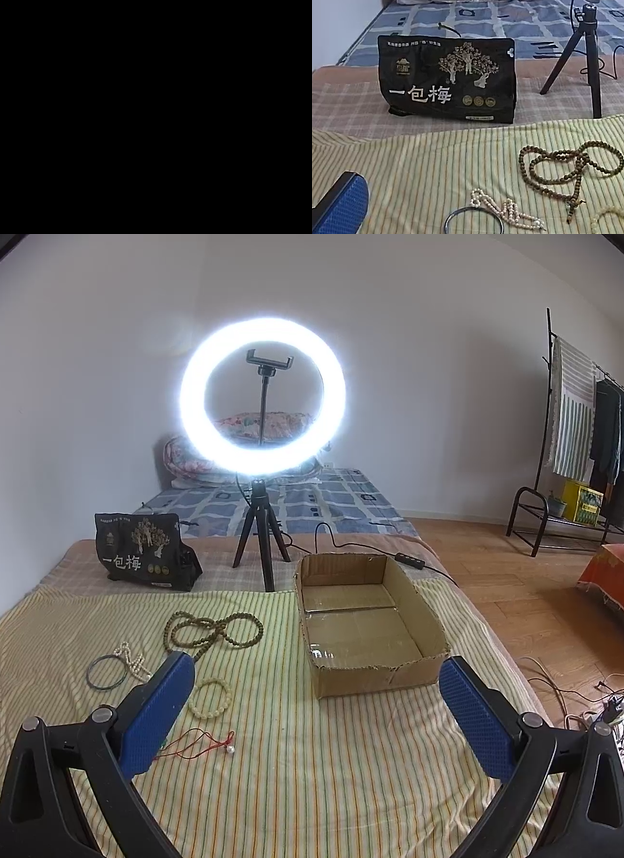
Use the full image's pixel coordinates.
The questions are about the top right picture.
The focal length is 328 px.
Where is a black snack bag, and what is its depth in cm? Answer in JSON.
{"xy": [449, 81], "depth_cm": 54.1}
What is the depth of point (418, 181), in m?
0.430
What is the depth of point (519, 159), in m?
0.466
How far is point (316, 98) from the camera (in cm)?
60.5
